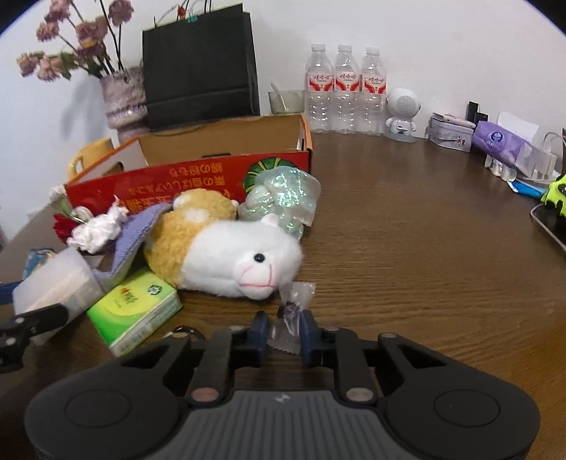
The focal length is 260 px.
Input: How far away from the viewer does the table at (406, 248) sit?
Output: approx. 9 inches
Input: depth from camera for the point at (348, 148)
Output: approx. 19 inches
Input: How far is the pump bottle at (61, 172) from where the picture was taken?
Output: not in frame
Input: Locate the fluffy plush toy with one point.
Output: (226, 258)
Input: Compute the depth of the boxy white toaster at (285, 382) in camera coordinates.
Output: no boxy white toaster in view
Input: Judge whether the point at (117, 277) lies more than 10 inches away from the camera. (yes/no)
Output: no
